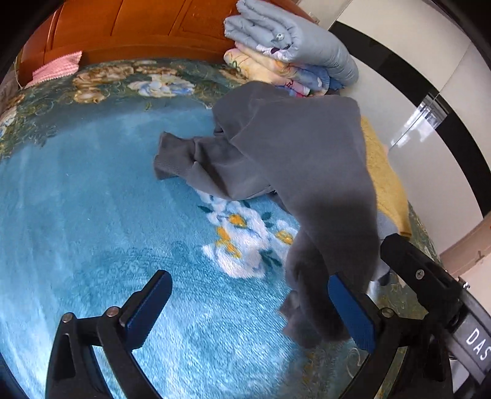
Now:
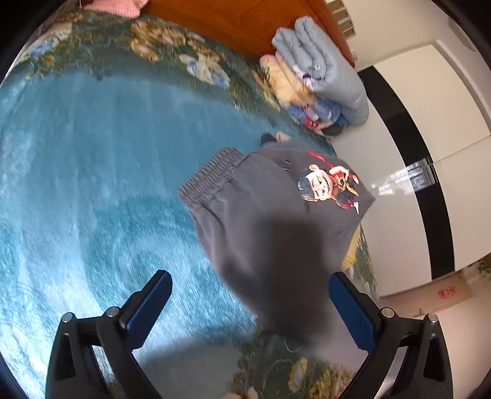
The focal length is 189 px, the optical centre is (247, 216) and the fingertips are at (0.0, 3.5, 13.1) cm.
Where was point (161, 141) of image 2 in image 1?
[113, 180]
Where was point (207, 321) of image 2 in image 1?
[225, 394]
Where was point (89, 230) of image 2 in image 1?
[53, 312]
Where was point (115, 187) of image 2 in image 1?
[68, 255]
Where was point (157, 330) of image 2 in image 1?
out of view
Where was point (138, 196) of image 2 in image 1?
[93, 258]
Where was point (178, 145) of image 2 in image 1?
[135, 175]
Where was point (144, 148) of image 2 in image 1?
[94, 195]
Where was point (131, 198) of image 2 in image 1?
[86, 263]
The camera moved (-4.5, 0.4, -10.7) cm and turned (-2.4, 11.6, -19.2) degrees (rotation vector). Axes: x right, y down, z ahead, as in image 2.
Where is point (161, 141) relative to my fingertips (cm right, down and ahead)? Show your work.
Match in image 1: (113, 180)
Lens distortion: too large to triangulate
Depth ≈ 26.3 cm
Right of the camera ≈ -13.8 cm
Down from the camera ≈ -11.9 cm
Offset = (right, down, depth) - fingertips = (-13.8, -11.9, 26.3) - (0.0, 3.5, 13.1) = (-13.8, -15.4, 13.2) cm
If I closed now, would that point be between the fingertips? no
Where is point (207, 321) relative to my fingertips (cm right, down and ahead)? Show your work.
Match in image 1: (225, 394)
Lens distortion: too large to triangulate
Depth ≈ 22.1 cm
Right of the camera ≈ -5.4 cm
Down from the camera ≈ 14.2 cm
Offset = (right, down, depth) - fingertips = (-5.4, 14.2, 22.1) - (0.0, 3.5, 13.1) = (-5.4, 10.7, 9.0) cm
If I closed now, would that point be between the fingertips? no
